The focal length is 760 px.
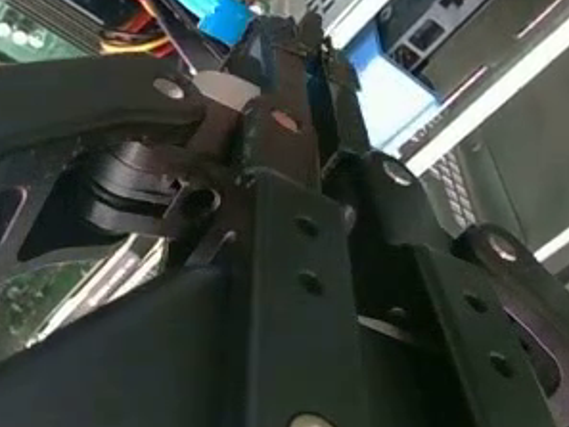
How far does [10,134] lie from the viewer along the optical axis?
0.275 ft

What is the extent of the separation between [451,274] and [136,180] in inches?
1.74

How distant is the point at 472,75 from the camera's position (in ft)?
0.62

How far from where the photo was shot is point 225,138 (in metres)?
0.12

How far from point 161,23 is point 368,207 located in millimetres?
152

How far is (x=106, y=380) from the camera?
2.71 inches

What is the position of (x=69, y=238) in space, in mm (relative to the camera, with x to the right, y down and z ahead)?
(-29, 3, 103)

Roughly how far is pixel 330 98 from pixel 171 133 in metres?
0.04

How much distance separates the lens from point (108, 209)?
0.11 meters

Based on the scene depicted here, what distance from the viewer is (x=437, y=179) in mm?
261

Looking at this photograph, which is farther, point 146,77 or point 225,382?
point 146,77

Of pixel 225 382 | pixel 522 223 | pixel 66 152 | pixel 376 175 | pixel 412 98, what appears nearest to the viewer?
pixel 225 382

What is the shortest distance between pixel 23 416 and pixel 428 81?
14.7 centimetres

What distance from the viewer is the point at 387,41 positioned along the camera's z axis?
18.4 cm

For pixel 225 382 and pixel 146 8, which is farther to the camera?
pixel 146 8

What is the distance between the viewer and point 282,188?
9.6 cm

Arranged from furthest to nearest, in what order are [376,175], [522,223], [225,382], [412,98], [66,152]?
[522,223] > [412,98] > [376,175] > [66,152] > [225,382]

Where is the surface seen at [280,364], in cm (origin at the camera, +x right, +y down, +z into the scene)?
(0.0, 1.3, 7.0)

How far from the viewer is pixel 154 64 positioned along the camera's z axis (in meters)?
0.11

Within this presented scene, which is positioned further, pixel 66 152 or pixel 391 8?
pixel 391 8

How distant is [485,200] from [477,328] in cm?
18.6

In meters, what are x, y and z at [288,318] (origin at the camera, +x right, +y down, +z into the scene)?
(0.000, 0.010, 0.076)
